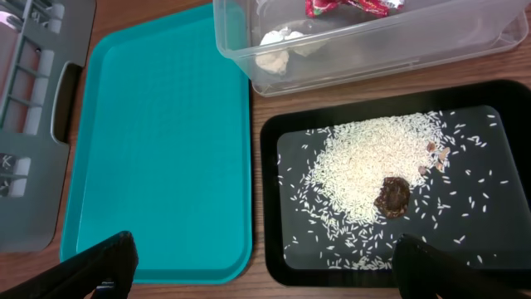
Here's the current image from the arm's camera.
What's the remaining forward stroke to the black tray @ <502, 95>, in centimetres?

Something like 19.8 centimetres.

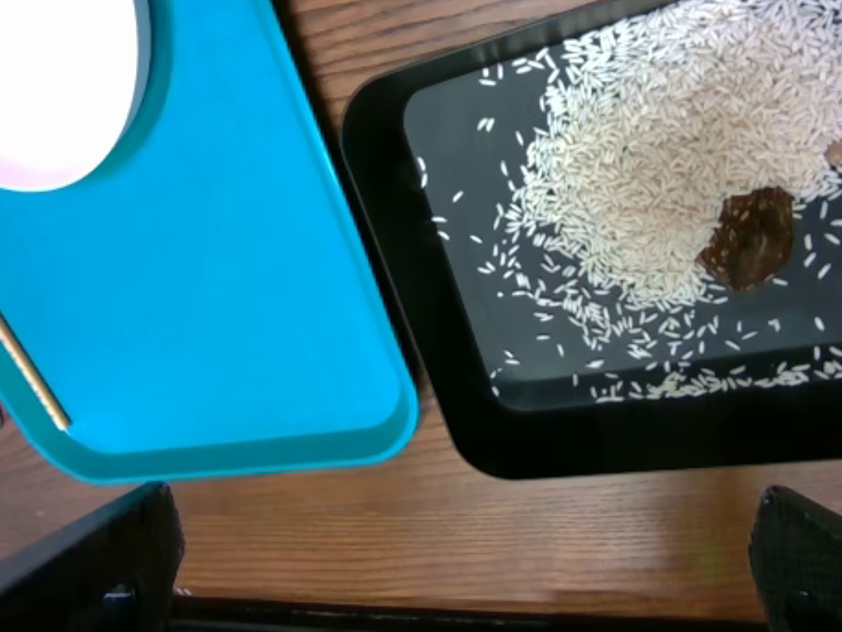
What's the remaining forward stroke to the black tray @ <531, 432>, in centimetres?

Something like 17.5 centimetres.

